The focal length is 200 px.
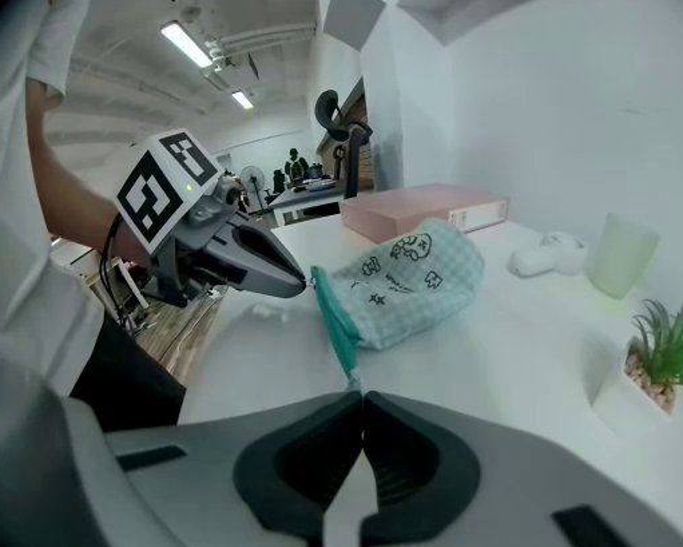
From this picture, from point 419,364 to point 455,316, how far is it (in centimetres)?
7.0

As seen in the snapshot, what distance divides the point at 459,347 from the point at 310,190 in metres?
1.62

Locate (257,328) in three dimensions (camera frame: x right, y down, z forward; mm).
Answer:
(-98, 61, 223)

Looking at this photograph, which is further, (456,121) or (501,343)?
(456,121)

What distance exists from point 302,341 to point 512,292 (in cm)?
24.6

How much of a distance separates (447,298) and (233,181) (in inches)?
9.61

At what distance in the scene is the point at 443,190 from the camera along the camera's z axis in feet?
1.48

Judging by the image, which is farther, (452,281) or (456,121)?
(456,121)

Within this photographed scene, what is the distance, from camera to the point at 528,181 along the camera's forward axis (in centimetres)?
36.6

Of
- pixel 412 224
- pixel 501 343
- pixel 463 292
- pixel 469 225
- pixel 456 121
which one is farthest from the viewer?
pixel 456 121

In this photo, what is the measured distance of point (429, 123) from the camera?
59.2cm

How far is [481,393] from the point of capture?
4.28 inches

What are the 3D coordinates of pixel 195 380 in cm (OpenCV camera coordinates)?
(-15.1, 10.3, 16.9)

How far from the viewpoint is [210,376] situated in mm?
172

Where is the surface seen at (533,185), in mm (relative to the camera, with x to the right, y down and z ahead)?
(468, -238, 355)

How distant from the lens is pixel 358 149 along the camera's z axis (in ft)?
2.10

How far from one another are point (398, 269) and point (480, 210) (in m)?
0.27

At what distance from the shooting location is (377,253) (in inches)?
9.20

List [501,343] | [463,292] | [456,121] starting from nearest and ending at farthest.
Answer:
1. [501,343]
2. [463,292]
3. [456,121]

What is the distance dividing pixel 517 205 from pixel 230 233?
0.64 metres

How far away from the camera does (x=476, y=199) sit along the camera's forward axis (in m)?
0.36

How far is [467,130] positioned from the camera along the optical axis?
1.723 ft

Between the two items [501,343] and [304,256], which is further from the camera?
[304,256]
